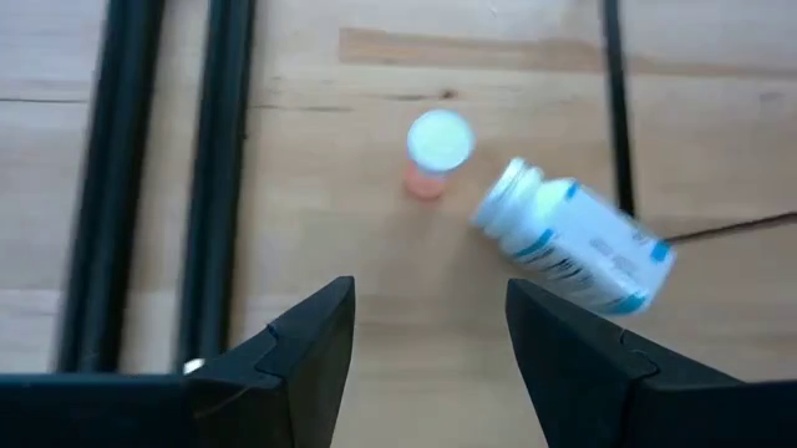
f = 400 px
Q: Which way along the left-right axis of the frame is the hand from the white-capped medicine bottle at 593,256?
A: left
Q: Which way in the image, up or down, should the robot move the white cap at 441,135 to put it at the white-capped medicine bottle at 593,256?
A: down
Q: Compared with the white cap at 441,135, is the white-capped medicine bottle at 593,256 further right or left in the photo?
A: right
